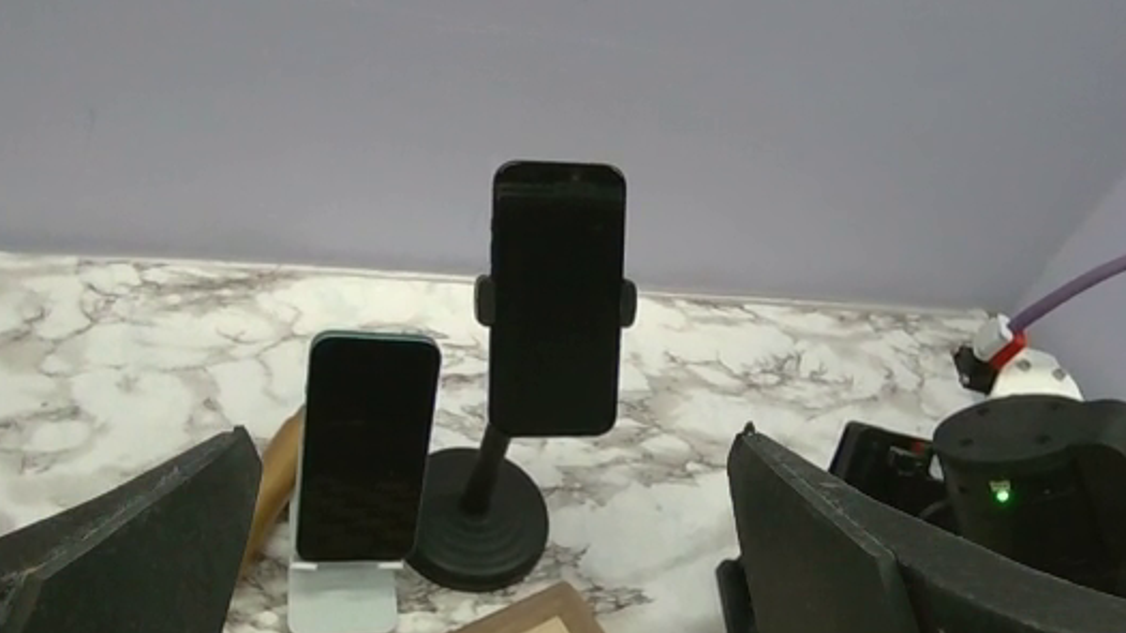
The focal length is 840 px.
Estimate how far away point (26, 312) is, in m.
0.630
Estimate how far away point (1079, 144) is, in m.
0.833
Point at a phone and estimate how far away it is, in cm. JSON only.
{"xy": [556, 211], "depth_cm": 43.8}
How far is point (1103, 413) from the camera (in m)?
0.308
